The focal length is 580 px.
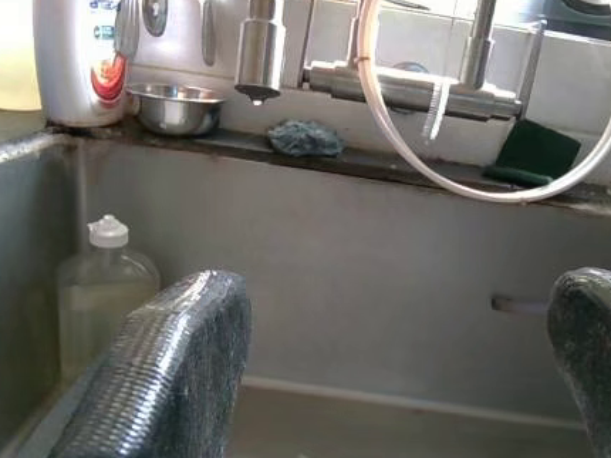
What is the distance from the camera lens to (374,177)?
48.0cm

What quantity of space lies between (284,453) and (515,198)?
29.0 centimetres

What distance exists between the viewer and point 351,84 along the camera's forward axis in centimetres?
46.8

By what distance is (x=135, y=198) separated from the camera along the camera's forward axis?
0.52m

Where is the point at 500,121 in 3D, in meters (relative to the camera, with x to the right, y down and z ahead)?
(0.178, -0.097, 0.502)

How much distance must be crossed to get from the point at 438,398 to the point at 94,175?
0.38 metres

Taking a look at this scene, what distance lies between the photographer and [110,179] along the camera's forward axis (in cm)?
51.3

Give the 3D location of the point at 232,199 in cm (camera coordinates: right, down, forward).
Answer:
(-6.3, -2.5, 50.6)

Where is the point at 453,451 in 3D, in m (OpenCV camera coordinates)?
(0.134, 0.202, 0.491)

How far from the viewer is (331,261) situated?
1.673 ft

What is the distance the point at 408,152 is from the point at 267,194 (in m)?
0.13

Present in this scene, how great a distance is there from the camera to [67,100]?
18.76 inches

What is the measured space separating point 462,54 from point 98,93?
308 millimetres

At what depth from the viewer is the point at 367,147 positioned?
0.52 meters

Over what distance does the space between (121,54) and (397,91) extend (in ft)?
0.80

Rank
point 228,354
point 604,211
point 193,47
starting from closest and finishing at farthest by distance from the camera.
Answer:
point 228,354
point 604,211
point 193,47

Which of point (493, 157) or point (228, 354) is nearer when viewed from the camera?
point (228, 354)

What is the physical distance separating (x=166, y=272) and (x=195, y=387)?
0.48 meters

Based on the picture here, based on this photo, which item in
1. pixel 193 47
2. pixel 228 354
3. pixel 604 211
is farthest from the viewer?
pixel 193 47

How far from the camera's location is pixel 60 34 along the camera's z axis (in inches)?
18.16

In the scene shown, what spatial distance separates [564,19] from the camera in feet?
1.68

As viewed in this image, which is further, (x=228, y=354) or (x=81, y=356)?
(x=81, y=356)

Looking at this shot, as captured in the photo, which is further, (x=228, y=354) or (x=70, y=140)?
(x=70, y=140)
